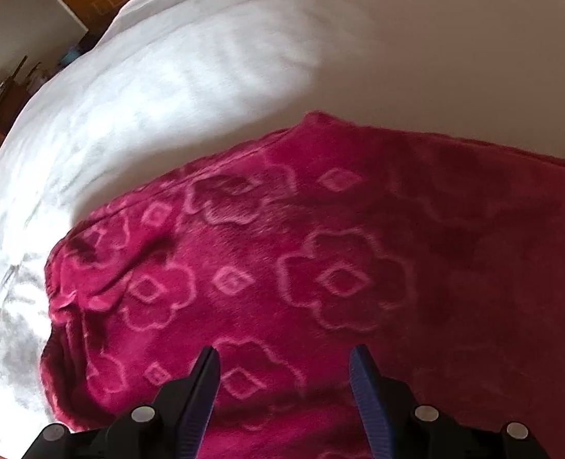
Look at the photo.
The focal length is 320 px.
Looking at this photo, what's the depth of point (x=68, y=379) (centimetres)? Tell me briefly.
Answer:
The distance between the lens and point (x=68, y=379) is 25.3 cm.
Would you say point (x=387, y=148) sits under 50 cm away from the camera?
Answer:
Yep.
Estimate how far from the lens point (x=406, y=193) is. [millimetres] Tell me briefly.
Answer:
Looking through the camera, point (x=406, y=193) is about 207 mm away.
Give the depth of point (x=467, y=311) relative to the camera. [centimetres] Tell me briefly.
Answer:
Point (x=467, y=311) appears at a camera distance of 17.8 cm.
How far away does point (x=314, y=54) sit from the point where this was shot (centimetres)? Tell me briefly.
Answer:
From the viewpoint of this photo, point (x=314, y=54) is 31.4 cm away.
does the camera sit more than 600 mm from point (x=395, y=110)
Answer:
Nope.
